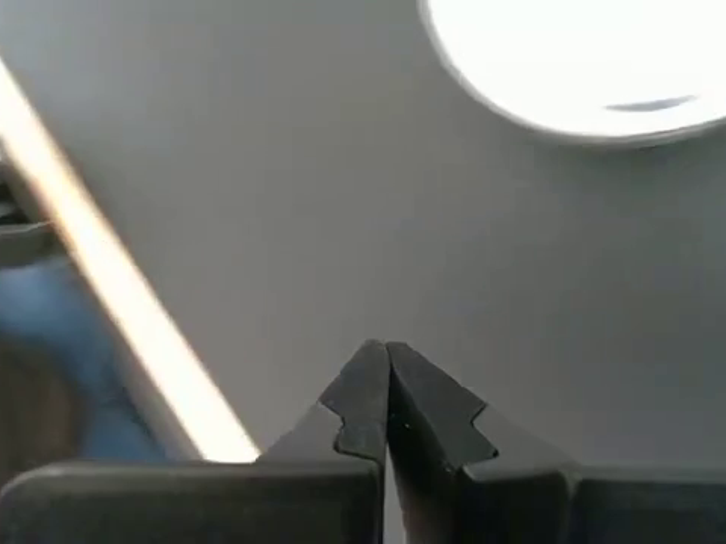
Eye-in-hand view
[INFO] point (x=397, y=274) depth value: 7in
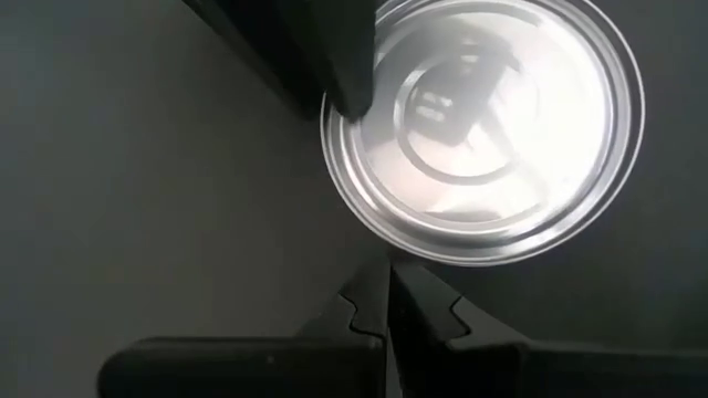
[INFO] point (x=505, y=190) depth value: 5in
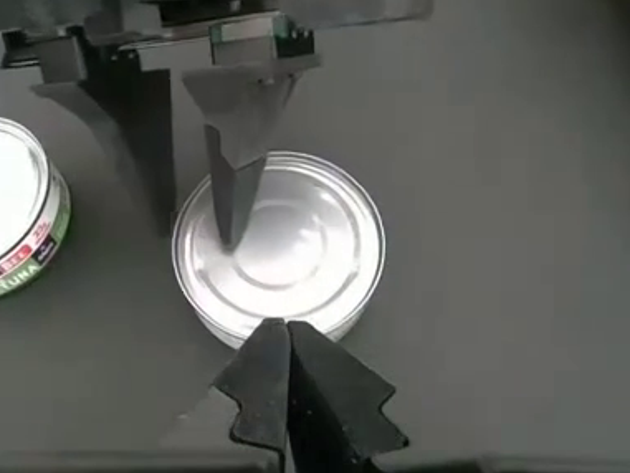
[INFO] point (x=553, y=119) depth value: 11in
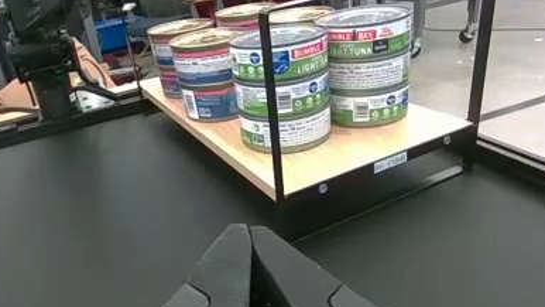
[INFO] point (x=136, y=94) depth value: 29in
